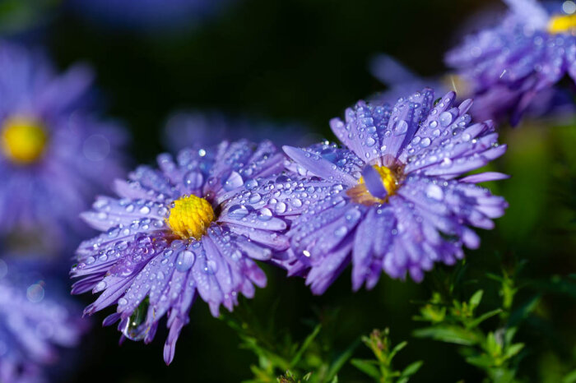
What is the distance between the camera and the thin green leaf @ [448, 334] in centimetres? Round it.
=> 15 centimetres
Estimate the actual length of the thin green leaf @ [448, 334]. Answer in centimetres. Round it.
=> 1 centimetre
